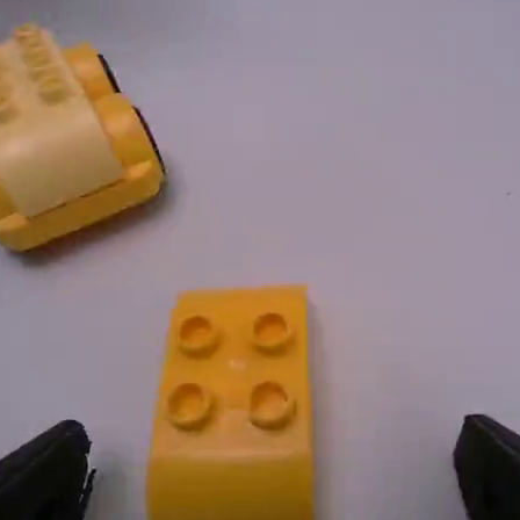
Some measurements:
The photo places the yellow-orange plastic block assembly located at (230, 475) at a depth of 8 centimetres.
